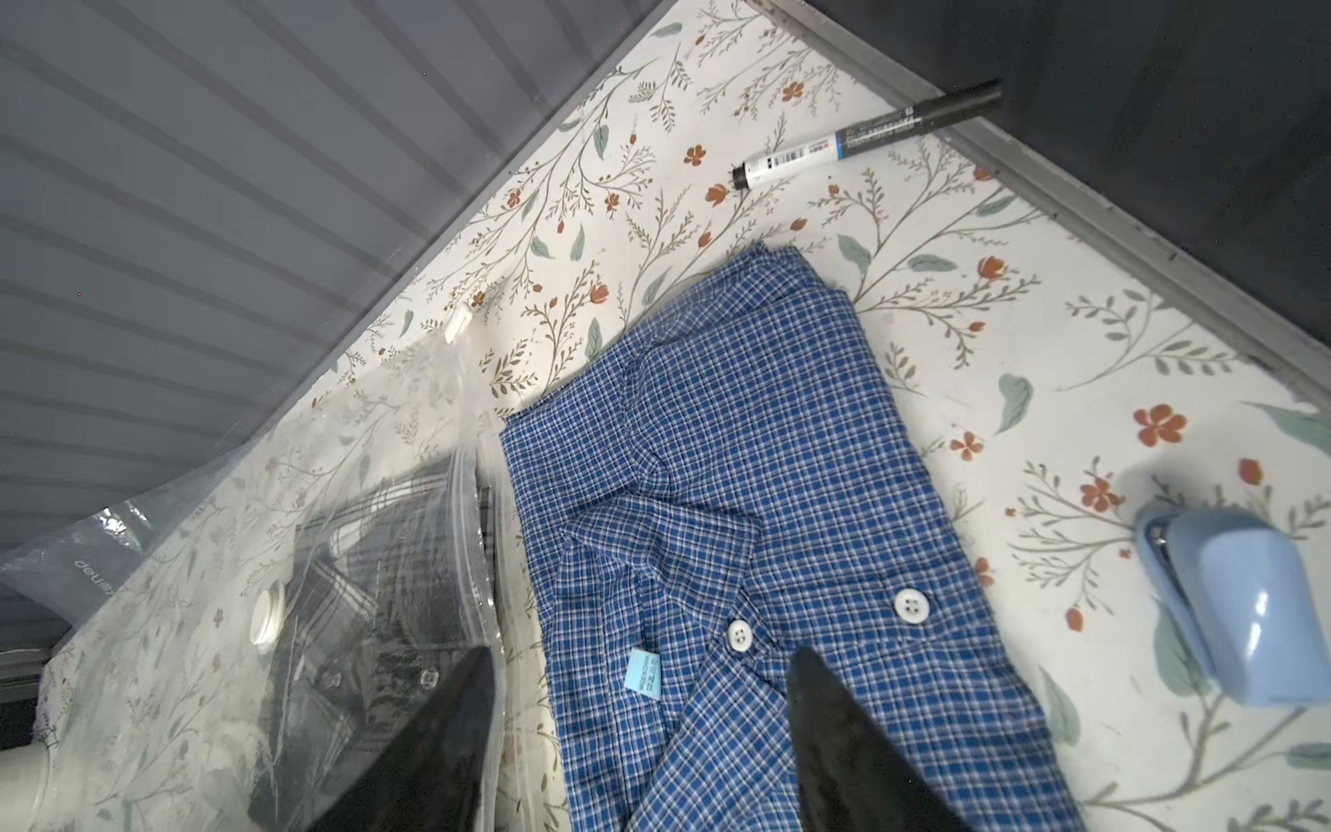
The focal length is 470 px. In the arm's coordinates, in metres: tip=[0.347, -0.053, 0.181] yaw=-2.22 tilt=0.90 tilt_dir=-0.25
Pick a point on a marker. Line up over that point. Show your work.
Marker: at (864, 137)
Spot straight below the gripper: (787, 627)
Gap right in the picture ~ 0.069 m
Gap up in the picture ~ 0.260 m
Picture right, in the arm's axes = (cos(yaw), sin(yaw)) = (cos(-2.22), sin(-2.22)) = (-0.605, -0.797)
Picture up, in the arm's axes = (-sin(yaw), cos(yaw)) = (0.797, -0.605)
Move = gap right * picture right + gap up * picture up = 0.069 * (-0.605, -0.797) + 0.260 * (0.797, -0.605) = (0.165, -0.212) m
New position = tip + move = (0.347, -0.053) + (0.165, -0.212) = (0.512, -0.265) m
Length of the move = sqrt(0.165**2 + (-0.212)**2) = 0.269 m
Lined up to begin with (within 0.02 m)? 0.269 >= 0.02, so no
